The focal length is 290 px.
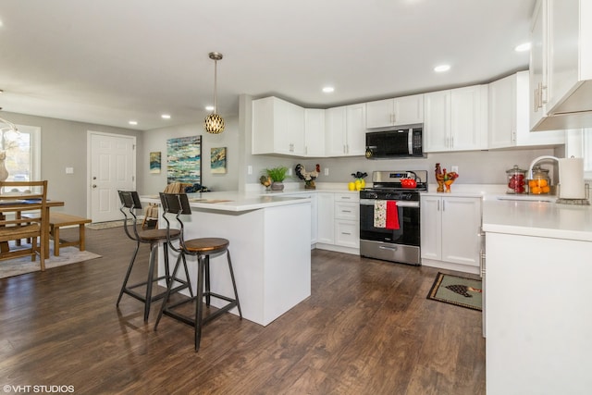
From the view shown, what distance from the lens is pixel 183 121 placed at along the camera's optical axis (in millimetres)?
5977

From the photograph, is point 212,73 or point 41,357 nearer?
point 41,357

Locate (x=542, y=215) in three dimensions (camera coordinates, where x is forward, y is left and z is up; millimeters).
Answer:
(1386, -1185, -85)

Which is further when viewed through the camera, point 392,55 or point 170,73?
point 170,73

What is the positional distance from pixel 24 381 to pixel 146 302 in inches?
29.8

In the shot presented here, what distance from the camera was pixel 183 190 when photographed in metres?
5.66

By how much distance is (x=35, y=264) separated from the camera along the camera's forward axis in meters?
3.48

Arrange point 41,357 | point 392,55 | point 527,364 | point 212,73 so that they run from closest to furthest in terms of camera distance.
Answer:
point 527,364
point 41,357
point 392,55
point 212,73

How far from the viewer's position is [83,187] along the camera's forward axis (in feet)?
19.8

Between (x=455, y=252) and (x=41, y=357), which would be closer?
(x=41, y=357)

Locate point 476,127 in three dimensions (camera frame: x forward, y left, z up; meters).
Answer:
(3.38, -2.12, 0.83)

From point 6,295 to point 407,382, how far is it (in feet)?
10.9

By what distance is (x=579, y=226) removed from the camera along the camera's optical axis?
1.07m

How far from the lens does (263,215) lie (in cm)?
207

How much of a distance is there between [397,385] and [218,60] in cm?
298

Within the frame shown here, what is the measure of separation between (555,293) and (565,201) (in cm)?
126

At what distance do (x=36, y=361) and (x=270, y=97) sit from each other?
3344 mm

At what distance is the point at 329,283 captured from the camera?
2.97 metres

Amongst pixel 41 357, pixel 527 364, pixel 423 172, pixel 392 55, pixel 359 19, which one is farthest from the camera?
pixel 423 172

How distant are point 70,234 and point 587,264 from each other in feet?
21.8

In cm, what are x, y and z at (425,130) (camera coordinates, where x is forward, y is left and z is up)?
(371, -167, 86)

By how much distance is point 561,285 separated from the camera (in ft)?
3.32

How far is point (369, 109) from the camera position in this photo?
409cm
